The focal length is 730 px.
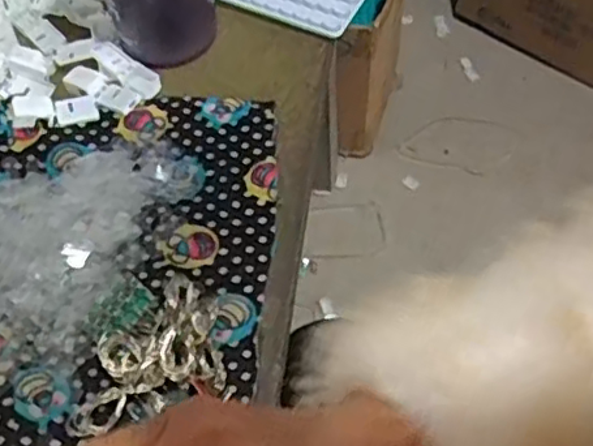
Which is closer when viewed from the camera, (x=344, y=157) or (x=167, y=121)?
(x=167, y=121)

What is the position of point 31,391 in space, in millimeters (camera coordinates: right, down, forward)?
(-140, 89, 388)

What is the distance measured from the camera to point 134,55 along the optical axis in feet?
1.658

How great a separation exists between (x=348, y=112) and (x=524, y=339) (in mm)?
987

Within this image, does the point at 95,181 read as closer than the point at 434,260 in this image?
Yes

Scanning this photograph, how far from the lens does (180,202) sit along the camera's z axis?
1.465 ft

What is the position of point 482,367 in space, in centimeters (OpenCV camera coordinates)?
(6.7, 5.2, 26.6)

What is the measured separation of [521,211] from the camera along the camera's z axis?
4.206 ft

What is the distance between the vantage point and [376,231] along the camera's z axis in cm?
124.2

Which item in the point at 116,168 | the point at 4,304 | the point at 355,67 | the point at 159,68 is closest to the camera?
the point at 4,304

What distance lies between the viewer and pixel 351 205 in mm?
1261

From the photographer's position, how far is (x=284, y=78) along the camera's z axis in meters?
0.501

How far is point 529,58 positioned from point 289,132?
106.4 cm

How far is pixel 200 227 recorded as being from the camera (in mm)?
435

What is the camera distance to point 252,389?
381mm

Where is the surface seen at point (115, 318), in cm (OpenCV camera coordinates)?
(-9.6, 5.0, 38.5)

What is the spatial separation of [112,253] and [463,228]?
91.6 centimetres

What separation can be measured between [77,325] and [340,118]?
0.894m

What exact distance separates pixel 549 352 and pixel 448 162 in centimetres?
107.0

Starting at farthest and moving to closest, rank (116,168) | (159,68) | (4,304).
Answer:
(159,68) > (116,168) > (4,304)

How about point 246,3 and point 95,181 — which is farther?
point 246,3

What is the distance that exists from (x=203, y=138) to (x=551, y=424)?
0.924 feet

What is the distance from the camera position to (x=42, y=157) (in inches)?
18.36
